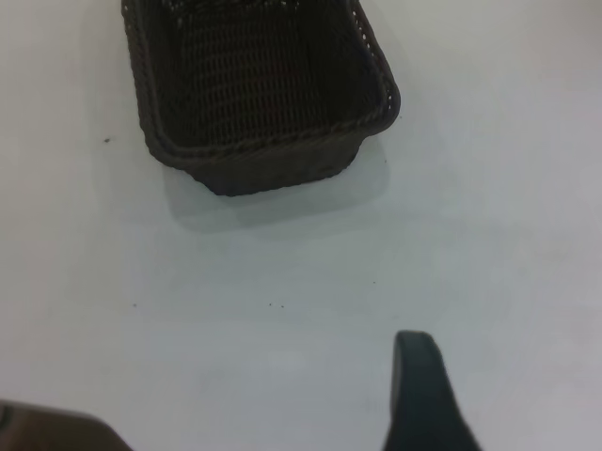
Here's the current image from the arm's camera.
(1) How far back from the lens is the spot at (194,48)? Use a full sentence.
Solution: Relative to the camera, the spot at (194,48) sits at a depth of 22.6in.
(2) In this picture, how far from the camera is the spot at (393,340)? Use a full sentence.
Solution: The distance between the camera and the spot at (393,340) comes out to 17.3in.
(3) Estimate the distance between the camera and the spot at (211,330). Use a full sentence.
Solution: The camera is separated from the spot at (211,330) by 17.4in.
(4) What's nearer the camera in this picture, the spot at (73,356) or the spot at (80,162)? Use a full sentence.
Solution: In the depth comparison of the spot at (73,356) and the spot at (80,162), the closer one is the spot at (73,356).
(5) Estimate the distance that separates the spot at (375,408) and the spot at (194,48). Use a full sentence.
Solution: The 3D distance between the spot at (375,408) and the spot at (194,48) comes to 15.1in.
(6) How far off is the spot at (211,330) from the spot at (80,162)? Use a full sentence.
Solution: The direct distance between the spot at (80,162) and the spot at (211,330) works out to 8.0in.
